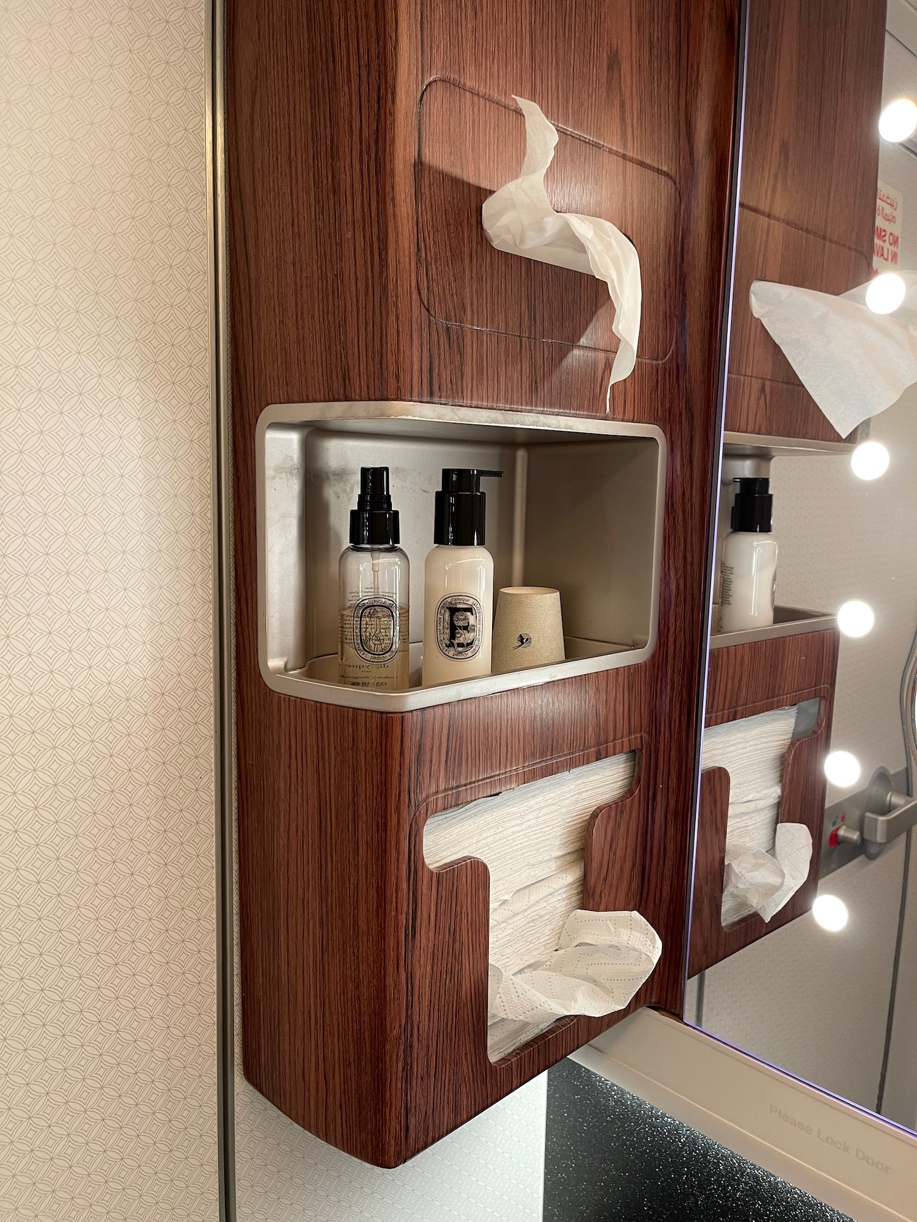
Q: distance between the white lotion bottle located at 457,581 and the black pump dispenser cap located at 374,512?
Answer: 71 millimetres.
Judging from the image, how far is the clear spray bottle located at 374,591 from the beige paper cup located at 526,628?
Answer: 129 millimetres.
I'd like the distance from the camera to the white lotion bottle located at 457,581.
Answer: 807 millimetres.
quick q: the beige paper cup under 1000 millimetres from the cam? True or false?
Answer: True.
What's the distance to the clear spray bottle located at 374,591 from the camera position?
Answer: 789 millimetres.
What's the spatial distance between the spot at 132,34 and the spot at 268,398?
Answer: 226 millimetres.
